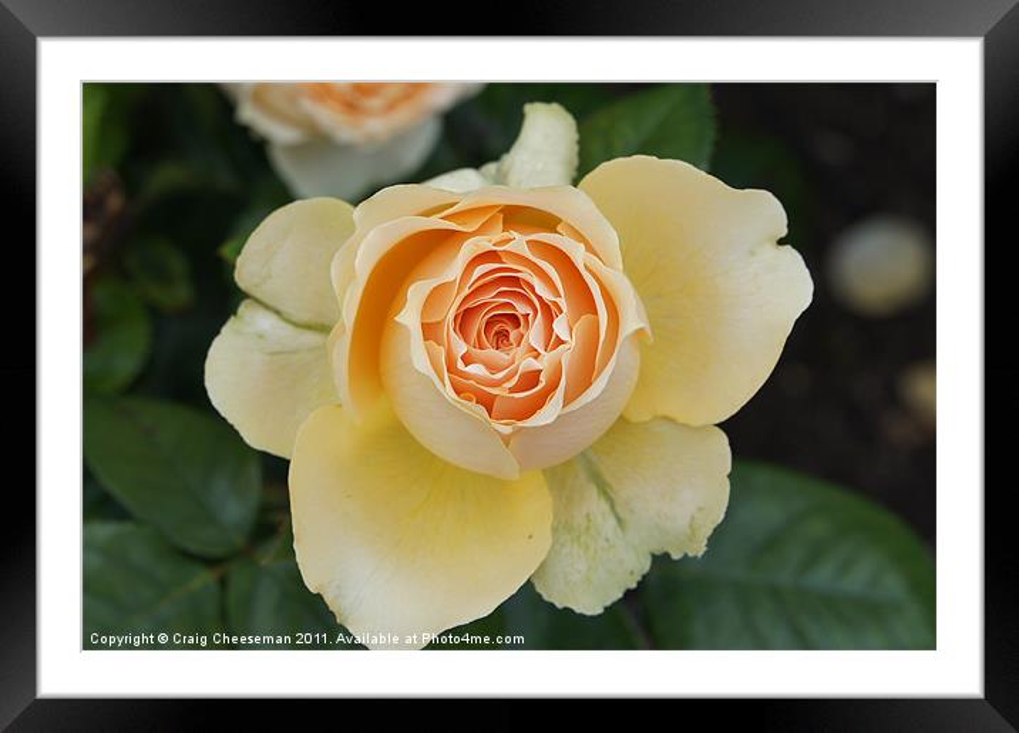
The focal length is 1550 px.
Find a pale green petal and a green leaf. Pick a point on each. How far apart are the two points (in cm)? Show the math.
Pale green petal: pixel (631, 508), depth ≈ 24.5 cm
Green leaf: pixel (797, 574), depth ≈ 34.8 cm
Gap in the image plane ≈ 5.1 cm
Depth gap = 34.8 - 24.5 = 10.3 cm
Straight-line distance = sqrt(gap in the image plane^2 + depth gap^2) = sqrt(5.1^2 + 10.3^2) = 11.5 cm
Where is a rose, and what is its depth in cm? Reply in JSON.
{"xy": [505, 375], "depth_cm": 22.5}
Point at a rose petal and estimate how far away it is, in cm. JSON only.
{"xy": [700, 283], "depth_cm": 24.2}
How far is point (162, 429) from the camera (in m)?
0.32
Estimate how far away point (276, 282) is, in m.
0.25
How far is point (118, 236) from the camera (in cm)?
36.7
